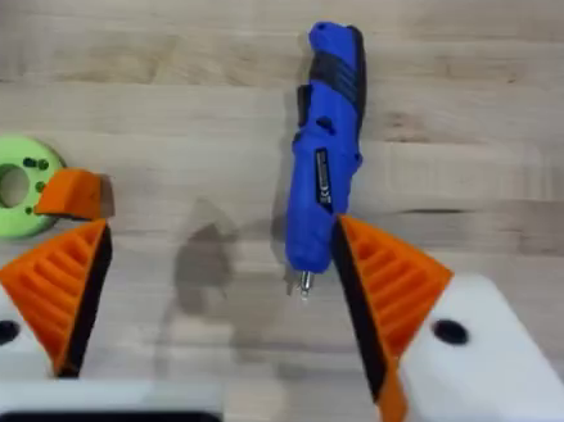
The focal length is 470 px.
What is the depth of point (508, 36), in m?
0.403
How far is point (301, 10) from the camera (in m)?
0.415
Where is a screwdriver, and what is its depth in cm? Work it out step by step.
Position in the image: (324, 141)
Opposite edges: (317, 273), (336, 24)
Size in pixels = √((336 − 317)² + (273 − 24)²) = 250 px
Real size ≈ 19.9 cm
Distance from the camera = focal length × real size ÷ size in pixels = 470 × 19.9 ÷ 250 = 37.4 cm
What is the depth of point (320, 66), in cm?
37.6
